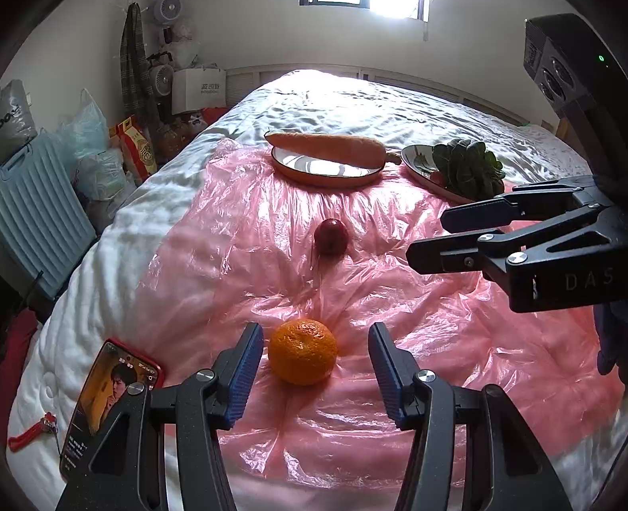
Question: Find the depth of the surface at (172, 241). Roughly is fine.
Answer: 207 millimetres.

Question: Tell me the distance from the camera to the surface at (316, 303). Roughly is fine.
Answer: 187 millimetres.

Question: Which of the surface at (372, 453) or the surface at (479, 383) is the shorter distance from the camera?
Answer: The surface at (372, 453).

Question: How far does the camera sit from the surface at (425, 187)? Roughly is fine.
Answer: 314 millimetres.

Question: From the camera, how far is the surface at (329, 76)? Roughly is fine.
Answer: 983 millimetres.

Question: How far off is the surface at (449, 308) from whoever took this picture? Roughly is fine.
Answer: 172 millimetres.

